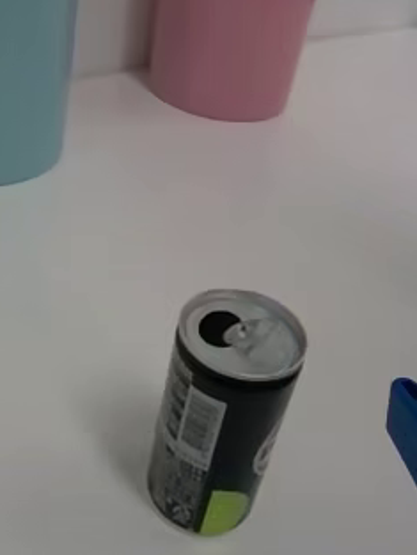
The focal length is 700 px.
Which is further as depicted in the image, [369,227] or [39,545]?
[369,227]

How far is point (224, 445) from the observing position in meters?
0.291

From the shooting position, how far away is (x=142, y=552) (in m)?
0.316

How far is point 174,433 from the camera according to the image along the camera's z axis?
0.985ft

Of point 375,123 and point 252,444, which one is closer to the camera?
point 252,444

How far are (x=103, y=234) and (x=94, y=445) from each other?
188mm

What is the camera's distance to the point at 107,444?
1.170ft

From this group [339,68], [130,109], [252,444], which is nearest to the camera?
[252,444]

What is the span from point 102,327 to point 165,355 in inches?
1.70

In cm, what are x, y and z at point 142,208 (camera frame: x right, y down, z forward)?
(-5.2, -5.4, 53.8)

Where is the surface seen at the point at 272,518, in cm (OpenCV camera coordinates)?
(2.9, 11.2, 34.3)

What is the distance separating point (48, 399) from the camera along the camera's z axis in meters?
0.372

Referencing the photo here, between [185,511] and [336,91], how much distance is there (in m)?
0.593

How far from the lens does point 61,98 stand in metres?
0.533

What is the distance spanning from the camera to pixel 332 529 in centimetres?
34.4

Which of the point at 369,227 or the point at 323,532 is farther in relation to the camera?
the point at 369,227

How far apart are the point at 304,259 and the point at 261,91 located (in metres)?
0.236

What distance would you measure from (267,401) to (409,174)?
43.3 cm

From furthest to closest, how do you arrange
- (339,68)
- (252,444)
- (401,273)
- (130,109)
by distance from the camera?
1. (339,68)
2. (130,109)
3. (401,273)
4. (252,444)

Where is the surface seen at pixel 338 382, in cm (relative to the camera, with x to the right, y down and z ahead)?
(7.4, 5.9, 42.2)

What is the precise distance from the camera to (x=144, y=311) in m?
0.443

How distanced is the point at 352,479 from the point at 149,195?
275 millimetres

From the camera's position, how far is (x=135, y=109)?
2.217 ft
